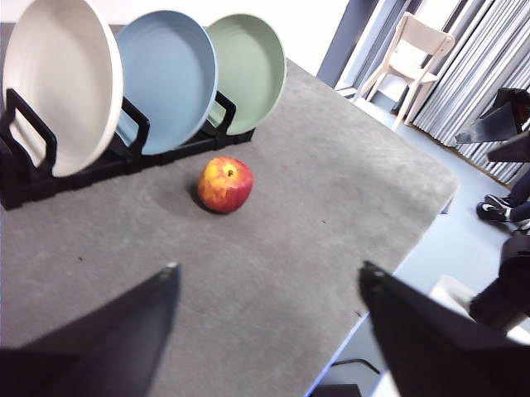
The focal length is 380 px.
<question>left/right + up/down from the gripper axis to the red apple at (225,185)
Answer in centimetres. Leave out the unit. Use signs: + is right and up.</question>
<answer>[-5.9, -8.1]</answer>
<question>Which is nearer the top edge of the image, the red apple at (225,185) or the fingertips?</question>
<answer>the red apple at (225,185)</answer>
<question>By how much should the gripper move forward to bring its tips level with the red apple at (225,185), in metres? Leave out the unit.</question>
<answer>0.350</answer>
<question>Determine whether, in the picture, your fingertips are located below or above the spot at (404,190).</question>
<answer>below</answer>
